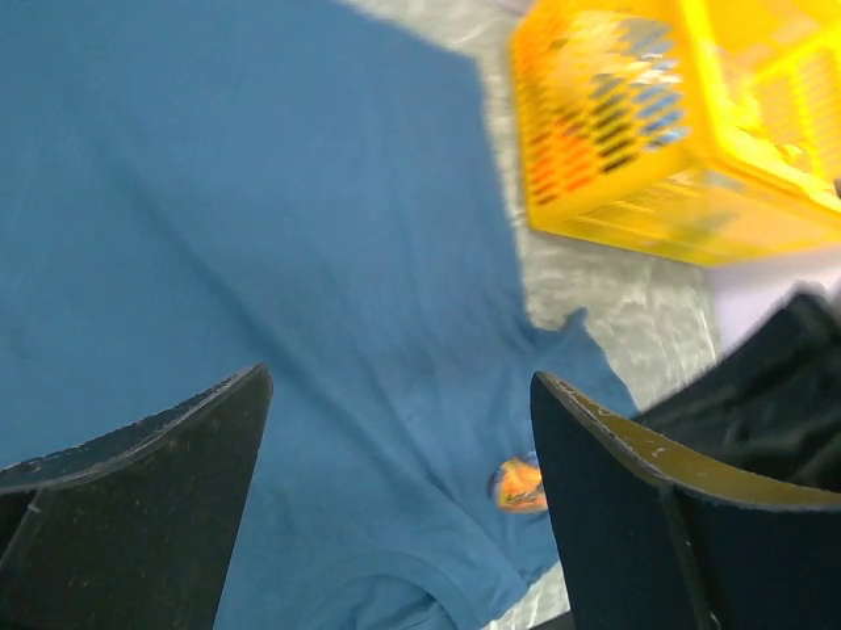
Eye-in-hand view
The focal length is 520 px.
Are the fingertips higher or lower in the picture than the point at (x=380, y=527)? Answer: Higher.
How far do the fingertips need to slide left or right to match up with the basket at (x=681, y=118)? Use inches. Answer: 8 right
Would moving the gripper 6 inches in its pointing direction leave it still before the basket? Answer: Yes.
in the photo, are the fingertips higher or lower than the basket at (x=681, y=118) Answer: Lower.
